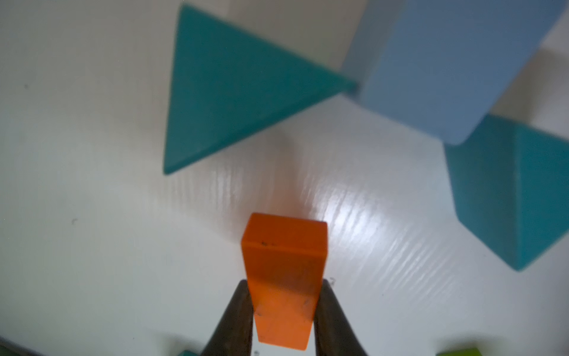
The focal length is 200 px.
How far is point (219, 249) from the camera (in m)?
0.111
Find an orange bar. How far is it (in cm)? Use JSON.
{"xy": [283, 244], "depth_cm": 6.5}
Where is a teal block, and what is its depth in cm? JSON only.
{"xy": [508, 167], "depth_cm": 5.5}
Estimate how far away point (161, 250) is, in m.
0.112
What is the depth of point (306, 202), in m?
0.095
